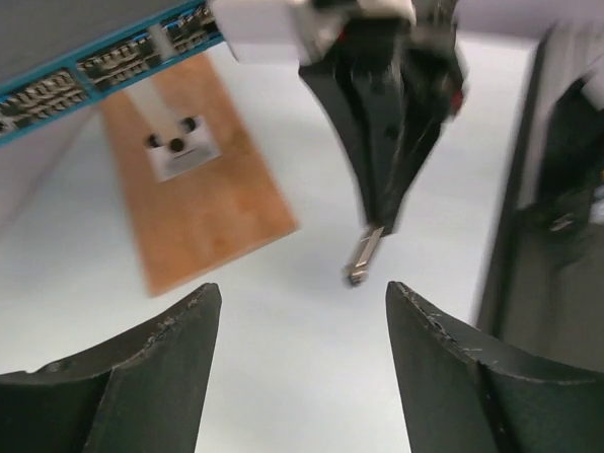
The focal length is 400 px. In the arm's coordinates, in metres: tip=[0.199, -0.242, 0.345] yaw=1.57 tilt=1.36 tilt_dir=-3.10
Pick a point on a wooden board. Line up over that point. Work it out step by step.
Wooden board: at (197, 220)
Going straight down, the gripper lands at: (357, 395)
Offset right in the image ≈ -0.208 m
Offset up in the image ≈ 0.234 m
Image right, in the arm's axes = (cos(yaw), sin(yaw)) = (cos(1.57), sin(1.57)) = (0.001, 1.000)
Image up, in the arm's axes = (-sin(yaw), cos(yaw)) = (-1.000, 0.001)
Move = offset right × image right + offset up × image up = -0.208 × (0.001, 1.000) + 0.234 × (-1.000, 0.001) = (-0.234, -0.208) m
Goal = tip + move = (0.199, -0.242) + (-0.234, -0.208) = (-0.035, -0.450) m
Distance to move = √((-0.234)² + (-0.208)²) = 0.313 m
Lined up before moving (within 0.02 m)? 0.313 ≥ 0.02, so no
